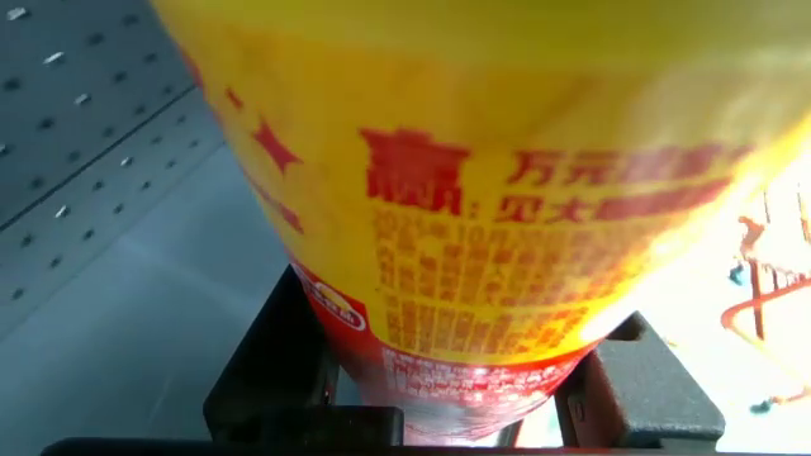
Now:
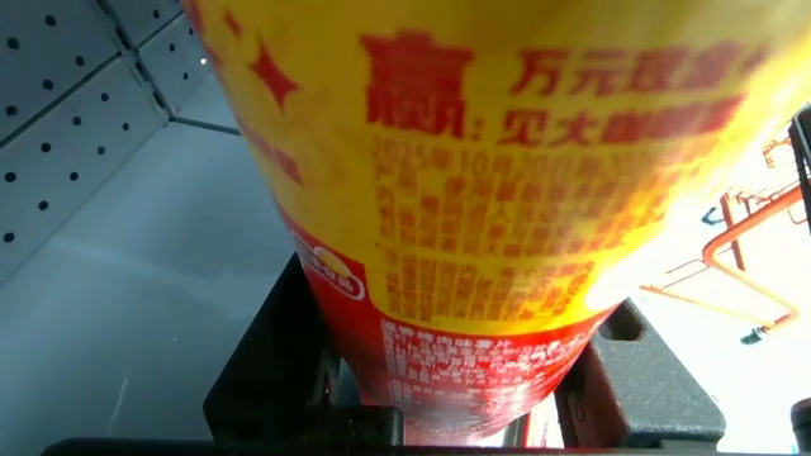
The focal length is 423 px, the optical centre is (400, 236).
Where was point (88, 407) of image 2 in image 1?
[136, 412]
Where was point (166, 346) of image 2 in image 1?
[203, 369]
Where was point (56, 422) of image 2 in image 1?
[111, 421]
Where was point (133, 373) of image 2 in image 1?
[175, 388]
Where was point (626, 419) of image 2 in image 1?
on the gripper
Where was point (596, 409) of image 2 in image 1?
on the gripper
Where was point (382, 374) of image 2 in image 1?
on the gripper
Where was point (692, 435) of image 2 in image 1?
on the gripper
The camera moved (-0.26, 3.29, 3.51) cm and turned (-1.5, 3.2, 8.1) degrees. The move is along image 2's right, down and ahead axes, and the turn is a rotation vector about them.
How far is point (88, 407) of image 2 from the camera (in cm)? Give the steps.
Same point in image 1: (136, 412)
Lens distortion: small
With the camera's turn undone = (136, 412) rotated by (1.5, -3.2, -8.1) degrees = (133, 443)
Disparity in x = 133 - 88 = 45 px
Pixels from centre = 133 - 400 = -267 px
Depth = (focal length * move right - pixels from centre * move ahead) / disparity = (423 * (-0.26) - (-267) * 3.51) / 45 = (-109.98 - (-937.17)) / 45 = 827.19 / 45 = 18.4 cm
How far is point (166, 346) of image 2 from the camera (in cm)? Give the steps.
Same point in image 1: (203, 369)
Lens distortion: small
With the camera's turn undone = (203, 369) rotated by (1.5, -3.2, -8.1) degrees = (196, 389)
Disparity in y = 389 - 346 = 43 px
Pixels from centre = 389 - 236 = 153 px
Depth = (focal length * move down - pixels from centre * move ahead) / disparity = (423 * 3.29 - 153 * 3.51) / 43 = (1391.67 - 537.03) / 43 = 854.64 / 43 = 19.9 cm
